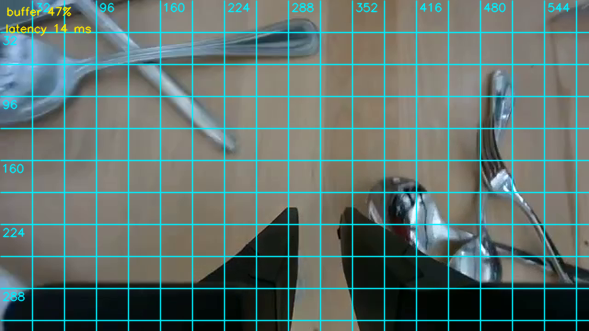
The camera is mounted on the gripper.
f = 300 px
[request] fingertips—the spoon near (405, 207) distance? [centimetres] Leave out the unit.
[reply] 5.9
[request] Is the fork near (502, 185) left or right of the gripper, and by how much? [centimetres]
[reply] 12.1 to the right
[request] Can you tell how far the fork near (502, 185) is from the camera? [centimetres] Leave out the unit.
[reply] 19.0
